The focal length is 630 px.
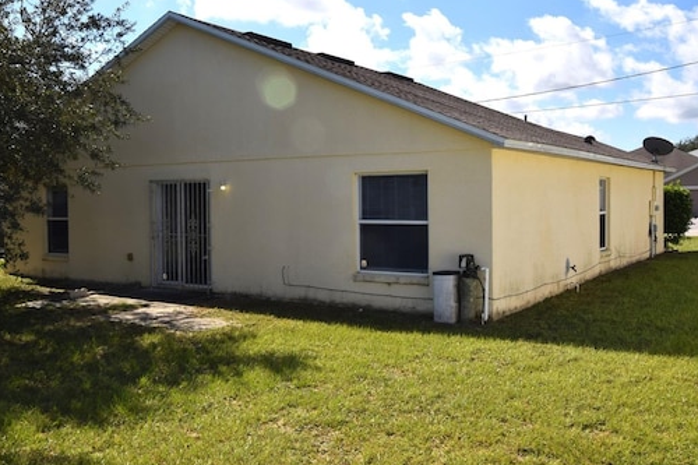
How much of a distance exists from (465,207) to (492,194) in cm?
43

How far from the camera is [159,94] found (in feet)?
39.5

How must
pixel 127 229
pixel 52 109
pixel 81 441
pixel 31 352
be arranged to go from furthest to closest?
pixel 127 229
pixel 52 109
pixel 31 352
pixel 81 441

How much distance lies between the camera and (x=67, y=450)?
4436 millimetres

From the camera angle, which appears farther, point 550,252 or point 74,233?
point 74,233

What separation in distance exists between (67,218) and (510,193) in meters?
9.49

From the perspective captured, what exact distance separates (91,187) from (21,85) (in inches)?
104

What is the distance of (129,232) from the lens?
12436 millimetres

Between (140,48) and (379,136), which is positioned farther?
(140,48)

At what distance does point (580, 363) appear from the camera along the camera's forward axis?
6346mm

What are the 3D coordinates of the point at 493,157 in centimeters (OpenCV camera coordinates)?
(195, -102, 847)

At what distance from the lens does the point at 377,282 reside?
31.0ft

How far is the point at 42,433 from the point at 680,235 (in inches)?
762

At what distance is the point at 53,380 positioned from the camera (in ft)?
19.9

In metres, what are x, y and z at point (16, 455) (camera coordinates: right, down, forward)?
(-2.23, 1.50, 4.35)

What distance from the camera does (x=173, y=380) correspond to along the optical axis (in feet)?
19.7

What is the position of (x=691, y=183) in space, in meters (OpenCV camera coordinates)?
(25.31, -3.61, 45.94)

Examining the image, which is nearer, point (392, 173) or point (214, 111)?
point (392, 173)

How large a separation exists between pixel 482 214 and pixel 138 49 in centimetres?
735

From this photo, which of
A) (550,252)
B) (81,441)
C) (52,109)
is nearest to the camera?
(81,441)

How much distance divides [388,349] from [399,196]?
3067 millimetres

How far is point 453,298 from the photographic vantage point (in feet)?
27.6

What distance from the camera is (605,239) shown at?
13.5 meters
